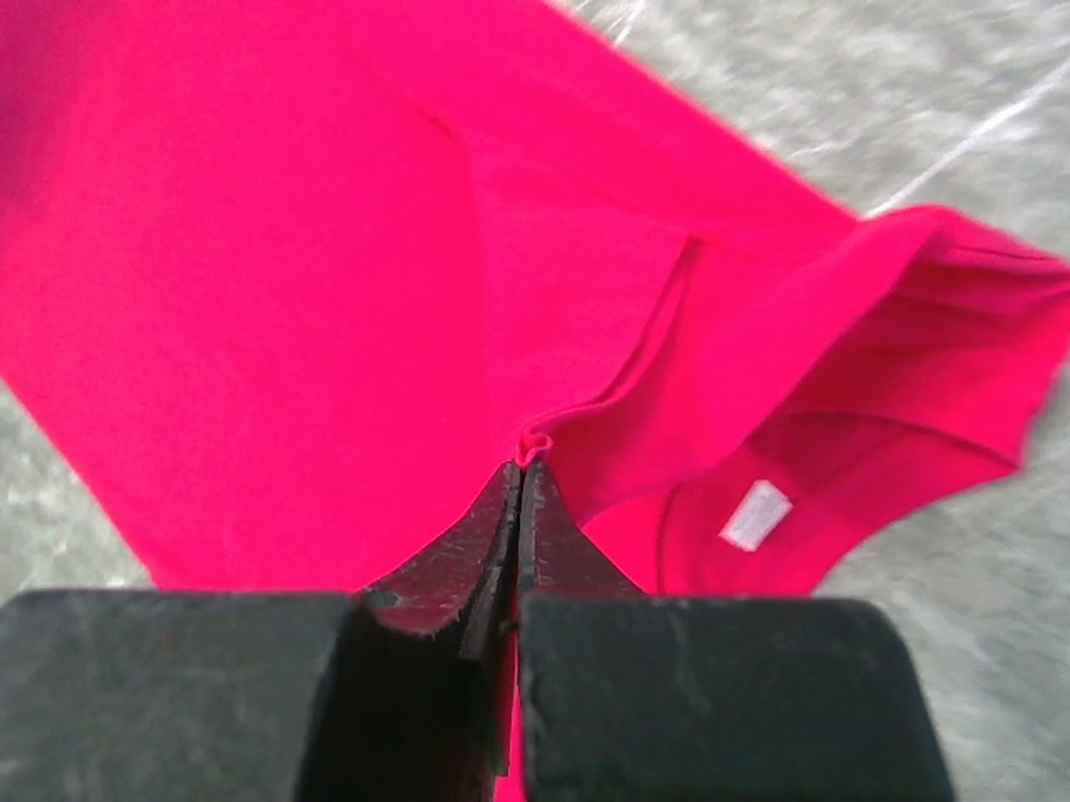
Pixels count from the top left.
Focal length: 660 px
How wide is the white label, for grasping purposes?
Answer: For the white label, the width is 1.6 cm.
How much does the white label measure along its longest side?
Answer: The estimate for the length of the white label is 2.9 cm.
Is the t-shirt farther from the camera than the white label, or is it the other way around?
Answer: Between the t-shirt and the white label, the one lying at greater depth is the t-shirt.
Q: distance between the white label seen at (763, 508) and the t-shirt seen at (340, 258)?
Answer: The straight-line distance between the white label seen at (763, 508) and the t-shirt seen at (340, 258) is 24.1 cm.
